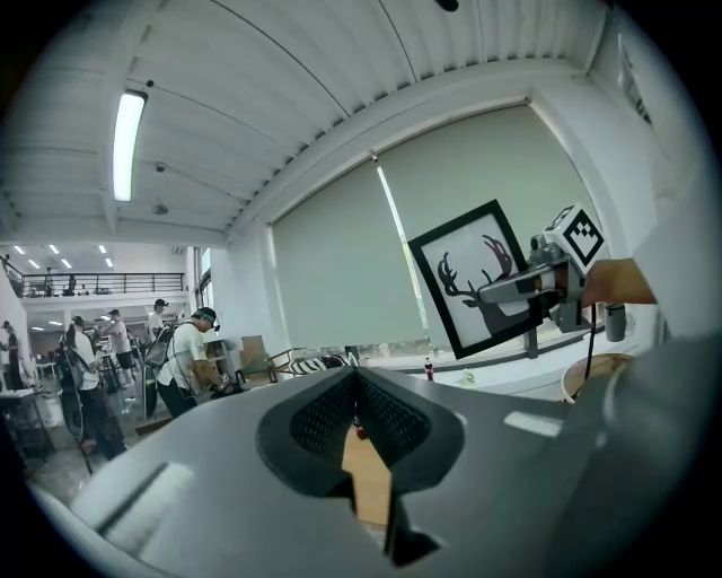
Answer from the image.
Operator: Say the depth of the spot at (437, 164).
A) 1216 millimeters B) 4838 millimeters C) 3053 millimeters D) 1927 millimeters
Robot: A)
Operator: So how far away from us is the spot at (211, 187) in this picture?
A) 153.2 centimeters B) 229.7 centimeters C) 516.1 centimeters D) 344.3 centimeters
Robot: A)
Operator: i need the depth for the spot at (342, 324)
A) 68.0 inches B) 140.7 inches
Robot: A)
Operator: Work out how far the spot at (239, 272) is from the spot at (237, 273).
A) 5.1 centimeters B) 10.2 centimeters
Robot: B)
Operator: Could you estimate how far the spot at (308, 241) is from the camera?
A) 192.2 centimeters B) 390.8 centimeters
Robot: A)
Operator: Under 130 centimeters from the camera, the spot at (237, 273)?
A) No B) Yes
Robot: A)
